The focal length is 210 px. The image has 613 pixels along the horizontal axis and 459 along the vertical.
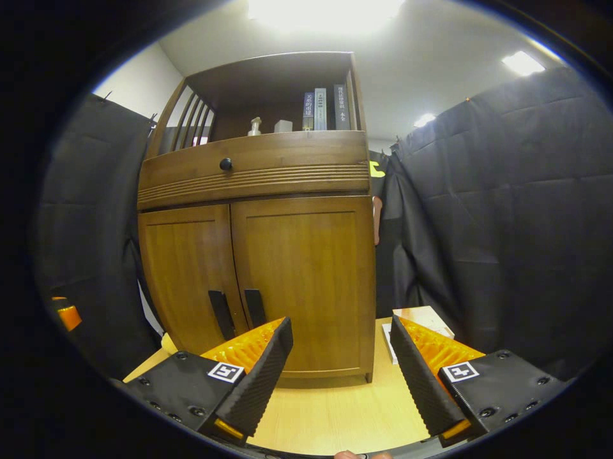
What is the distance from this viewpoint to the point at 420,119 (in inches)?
60.12

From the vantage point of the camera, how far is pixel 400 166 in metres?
1.325

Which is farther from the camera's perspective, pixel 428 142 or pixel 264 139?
pixel 428 142

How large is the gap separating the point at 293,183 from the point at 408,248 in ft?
3.504

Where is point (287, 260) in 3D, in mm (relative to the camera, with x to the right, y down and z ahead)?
(-37, 66, 381)

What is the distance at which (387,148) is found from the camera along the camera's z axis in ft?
5.144

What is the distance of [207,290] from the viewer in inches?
15.29

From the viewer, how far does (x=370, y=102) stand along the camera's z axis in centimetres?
151.6

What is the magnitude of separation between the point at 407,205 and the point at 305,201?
108.6 centimetres

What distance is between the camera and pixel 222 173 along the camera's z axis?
1.210 feet

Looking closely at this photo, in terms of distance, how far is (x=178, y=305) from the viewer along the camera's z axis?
15.42 inches

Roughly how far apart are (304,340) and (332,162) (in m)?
0.427

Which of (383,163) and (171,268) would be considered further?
(383,163)

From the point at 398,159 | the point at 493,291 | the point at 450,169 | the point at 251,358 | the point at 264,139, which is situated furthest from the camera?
the point at 398,159

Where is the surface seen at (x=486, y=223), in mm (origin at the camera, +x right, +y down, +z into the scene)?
(775, -37, 634)

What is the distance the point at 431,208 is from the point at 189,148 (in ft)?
3.809

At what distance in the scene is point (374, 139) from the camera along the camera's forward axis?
5.113ft

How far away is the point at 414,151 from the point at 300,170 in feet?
3.757

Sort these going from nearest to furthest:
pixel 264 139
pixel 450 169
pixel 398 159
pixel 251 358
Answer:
pixel 251 358 < pixel 264 139 < pixel 450 169 < pixel 398 159

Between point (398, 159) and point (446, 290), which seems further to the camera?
point (398, 159)

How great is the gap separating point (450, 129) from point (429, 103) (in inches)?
40.09

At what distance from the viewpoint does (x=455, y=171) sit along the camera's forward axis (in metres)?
0.798

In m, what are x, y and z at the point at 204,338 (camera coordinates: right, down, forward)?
(-0.273, 0.301, 0.397)
